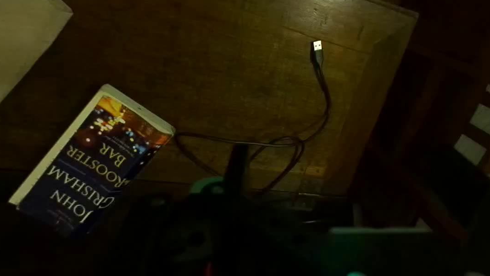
the Rooster Bar paperback width - 10.3 cm
longest side of the Rooster Bar paperback - 20.5 cm
